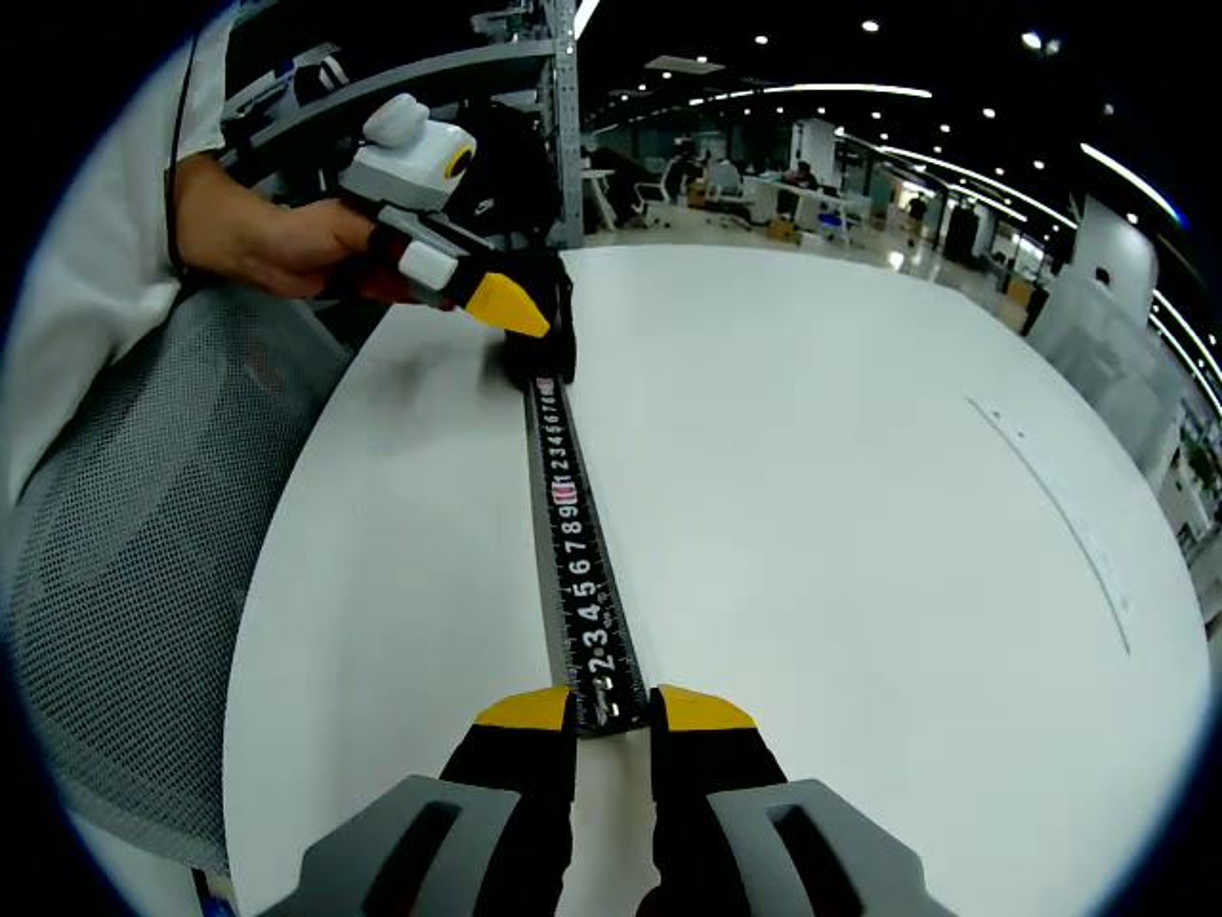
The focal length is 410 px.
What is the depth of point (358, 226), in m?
0.170
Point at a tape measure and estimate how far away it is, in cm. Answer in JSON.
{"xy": [583, 612], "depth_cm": 14.5}
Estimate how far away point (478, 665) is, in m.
0.135
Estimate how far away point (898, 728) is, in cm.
10.7
